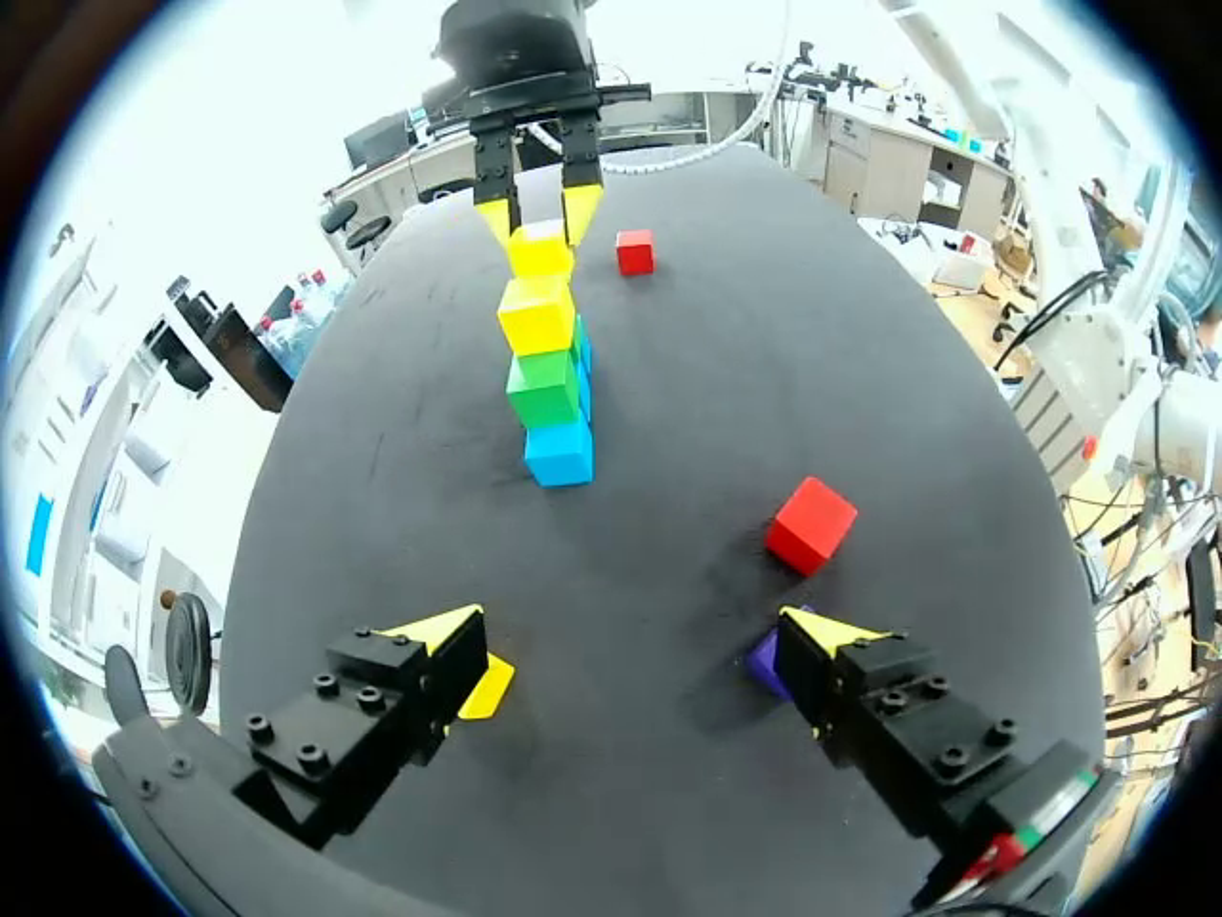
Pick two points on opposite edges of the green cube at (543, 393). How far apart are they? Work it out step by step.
True span: about 3.5 cm
Edges: (537, 356), (548, 424)
Span in pixels = sqrt((548 - 537)^2 + (424 - 356)^2) = 69 px
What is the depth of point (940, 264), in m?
1.336
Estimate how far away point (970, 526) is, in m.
0.175
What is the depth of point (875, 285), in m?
0.295
